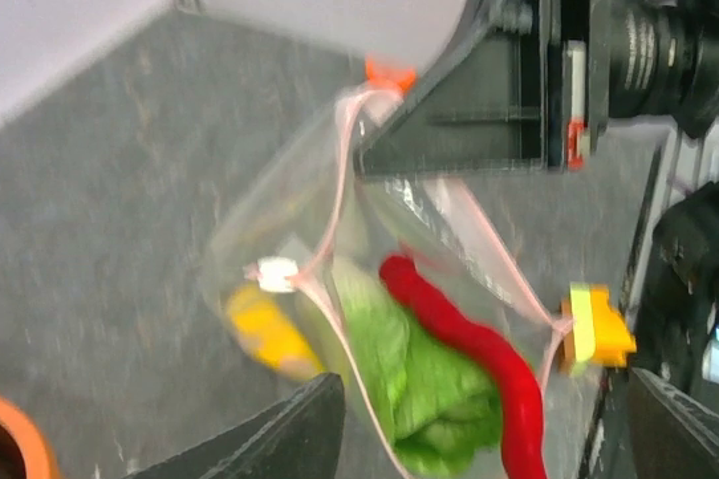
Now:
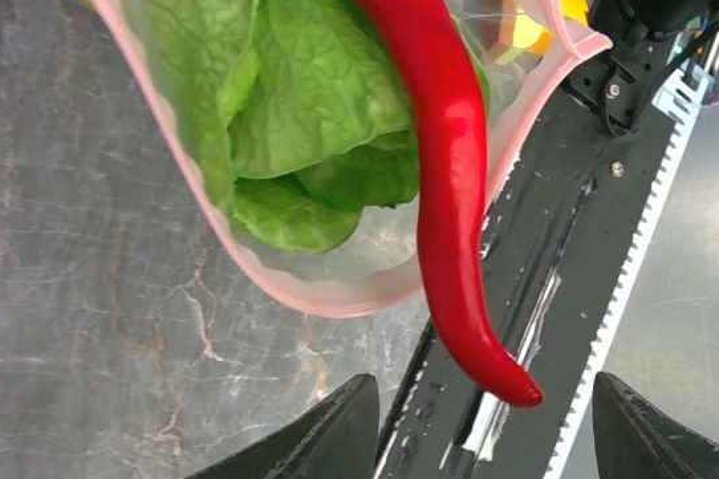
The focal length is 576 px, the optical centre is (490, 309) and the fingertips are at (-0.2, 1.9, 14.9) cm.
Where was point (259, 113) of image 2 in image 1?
[407, 399]
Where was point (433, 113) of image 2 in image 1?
[504, 381]
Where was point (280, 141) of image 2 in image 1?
[417, 410]
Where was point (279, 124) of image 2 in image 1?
[417, 402]
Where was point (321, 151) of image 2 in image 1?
[439, 410]
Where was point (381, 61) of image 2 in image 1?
[469, 362]
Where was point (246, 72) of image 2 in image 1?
[400, 381]
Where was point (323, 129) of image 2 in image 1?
[439, 400]
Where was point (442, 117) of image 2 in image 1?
[510, 382]
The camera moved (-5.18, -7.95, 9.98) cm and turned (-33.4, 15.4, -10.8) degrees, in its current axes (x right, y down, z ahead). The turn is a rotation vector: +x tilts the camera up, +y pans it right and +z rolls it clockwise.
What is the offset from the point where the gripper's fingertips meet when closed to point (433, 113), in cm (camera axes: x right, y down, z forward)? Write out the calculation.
In image 1: (504, 381)
Lens distortion: small
Without the rotation = (504, 381) rotated by (33.4, -15.4, 10.8) degrees = (355, 6)
Shift in y = 6 - 113 = -107 px
Pixels from centre = 6 - 309 = -303 px
Depth = (focal length * move down - pixels from centre * move ahead) / shift = (576 * (-7.95) - (-303) * 9.98) / (-107) = (-4579.2 - (-3023.94)) / (-107) = -1555.26 / (-107) = 14.5 cm
Right of the camera = (x - centre x) * depth / focal length = (433 - 490) * 14.5 / 576 = -1.4 cm
Down from the camera = (y - centre y) * depth / focal length = (113 - 309) * 14.5 / 576 = -4.9 cm
From the fingertips = (right, down, depth) - fingertips = (-1.4, -4.9, 14.5) - (-0.2, 1.9, 14.9) = (-1.2, -6.8, -0.4) cm
Would the fingertips close on that exact spot? no
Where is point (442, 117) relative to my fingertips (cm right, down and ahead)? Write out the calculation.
In image 1: (510, 382)
Lens distortion: small
Without the rotation = (510, 382) rotated by (33.4, -15.4, 10.8) degrees = (362, 9)
Shift in y = 9 - 117 = -108 px
Pixels from centre = 9 - 309 = -300 px
Depth = (focal length * move down - pixels from centre * move ahead) / shift = (576 * (-7.95) - (-300) * 9.98) / (-108) = (-4579.2 - (-2994)) / (-108) = -1585.2 / (-108) = 14.7 cm
Right of the camera = (x - centre x) * depth / focal length = (442 - 490) * 14.7 / 576 = -1.2 cm
Down from the camera = (y - centre y) * depth / focal length = (117 - 309) * 14.7 / 576 = -4.9 cm
From the fingertips = (right, down, depth) - fingertips = (-1.2, -4.9, 14.7) - (-0.2, 1.9, 14.9) = (-1.0, -6.8, -0.2) cm
Would the fingertips close on that exact spot? no
